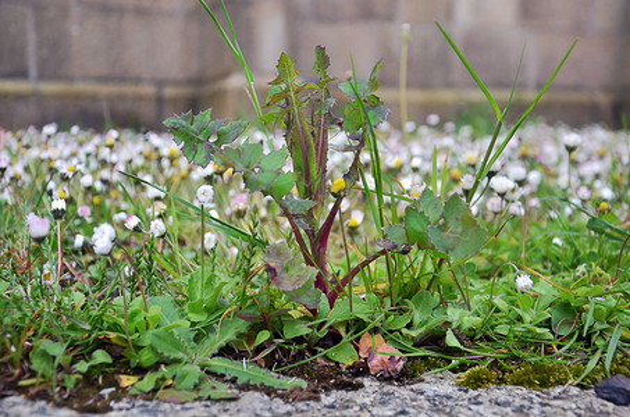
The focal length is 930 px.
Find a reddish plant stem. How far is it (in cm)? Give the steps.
Pixel: (352, 275)
Edges: (328, 299), (385, 249)
Size in the image = √((385 − 328)² + (299 − 249)²) = 76 px
Real size ≈ 5.3 cm
Distance = focal length × real size / size in the image = 930 × 5.3 / 76 = 64.9 cm
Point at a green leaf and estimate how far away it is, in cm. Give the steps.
Pixel: (249, 373)
Edges: (200, 362), (305, 387)
Size in the image = √((305 − 200)² + (387 − 362)²) = 108 px
Real size ≈ 6.8 cm
Distance = focal length × real size / size in the image = 930 × 6.8 / 108 = 58.6 cm
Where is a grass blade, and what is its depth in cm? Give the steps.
Pixel: (612, 348)
Edges: (607, 373), (618, 324)
Size in the image = √((618 − 607)² + (373 − 324)²) = 50 px
Real size ≈ 3.3 cm
Distance = focal length × real size / size in the image = 930 × 3.3 / 50 = 61.4 cm
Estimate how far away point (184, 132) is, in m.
0.606
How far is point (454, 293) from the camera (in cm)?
71.4
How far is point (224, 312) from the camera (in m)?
0.622
